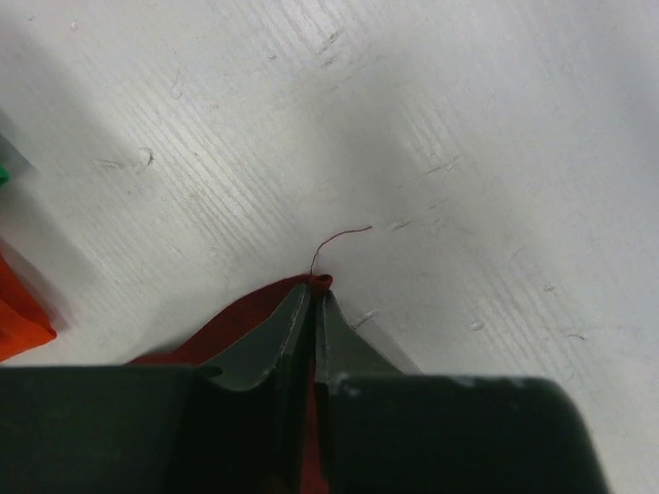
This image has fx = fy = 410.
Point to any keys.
I can't spot any keys.
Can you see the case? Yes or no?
no
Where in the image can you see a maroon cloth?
(232, 327)
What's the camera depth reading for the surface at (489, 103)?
Looks like 0.127 meters.
